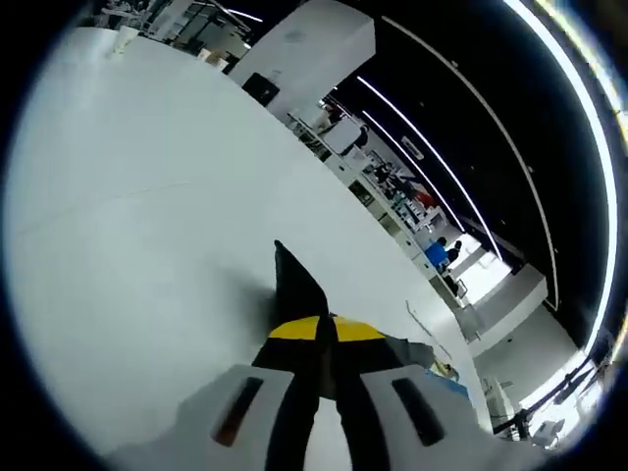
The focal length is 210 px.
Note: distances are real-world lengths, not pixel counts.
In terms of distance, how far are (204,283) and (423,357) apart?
394 mm

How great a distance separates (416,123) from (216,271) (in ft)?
16.707

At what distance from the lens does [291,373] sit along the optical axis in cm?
6.2

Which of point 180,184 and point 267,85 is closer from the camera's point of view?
point 180,184

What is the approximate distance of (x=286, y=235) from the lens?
278 millimetres

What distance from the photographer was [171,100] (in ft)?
0.858

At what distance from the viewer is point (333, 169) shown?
85.48 inches

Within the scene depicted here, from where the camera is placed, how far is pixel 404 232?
229.8 centimetres

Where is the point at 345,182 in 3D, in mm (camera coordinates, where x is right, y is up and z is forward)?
(232, 518, 2203)

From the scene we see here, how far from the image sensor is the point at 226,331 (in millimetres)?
123

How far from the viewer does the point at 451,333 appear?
2.234 ft

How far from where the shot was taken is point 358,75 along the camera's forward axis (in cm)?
386.7

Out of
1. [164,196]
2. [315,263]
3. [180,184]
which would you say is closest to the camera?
[164,196]

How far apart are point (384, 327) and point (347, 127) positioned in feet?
7.145

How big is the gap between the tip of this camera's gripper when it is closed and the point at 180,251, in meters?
0.117

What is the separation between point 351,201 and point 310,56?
2134 millimetres

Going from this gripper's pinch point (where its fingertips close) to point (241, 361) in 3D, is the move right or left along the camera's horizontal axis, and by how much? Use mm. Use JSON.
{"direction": "left", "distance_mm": 55}

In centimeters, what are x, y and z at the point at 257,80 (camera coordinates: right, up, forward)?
(-73.3, 162.7, 174.7)

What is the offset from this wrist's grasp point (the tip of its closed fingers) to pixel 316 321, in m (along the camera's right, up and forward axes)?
(-0.002, -0.002, -0.014)

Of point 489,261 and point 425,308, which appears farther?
point 489,261

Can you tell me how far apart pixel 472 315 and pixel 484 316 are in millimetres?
1595

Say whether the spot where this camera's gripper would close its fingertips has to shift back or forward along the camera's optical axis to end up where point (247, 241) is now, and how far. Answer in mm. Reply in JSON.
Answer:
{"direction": "forward", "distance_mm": 86}

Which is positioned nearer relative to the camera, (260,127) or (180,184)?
(180,184)

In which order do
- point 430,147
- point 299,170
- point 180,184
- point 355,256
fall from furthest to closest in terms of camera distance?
point 430,147
point 299,170
point 355,256
point 180,184

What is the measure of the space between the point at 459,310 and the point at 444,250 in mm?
980

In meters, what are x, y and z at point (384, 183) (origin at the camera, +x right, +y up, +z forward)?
(1.739, 1.335, 5.776)

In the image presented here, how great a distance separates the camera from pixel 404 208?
5675 millimetres
